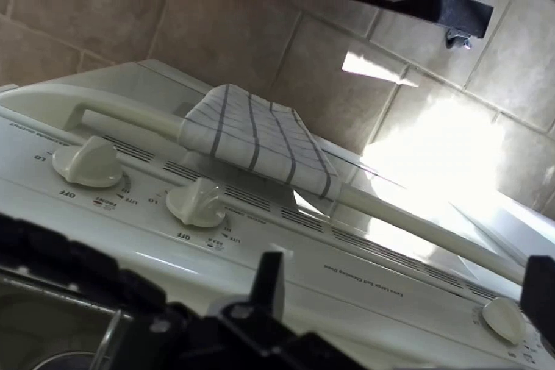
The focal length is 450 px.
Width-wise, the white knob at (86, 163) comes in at four centimetres.
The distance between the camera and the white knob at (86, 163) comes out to thirty-four centimetres.
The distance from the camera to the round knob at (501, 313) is forty-seven centimetres.
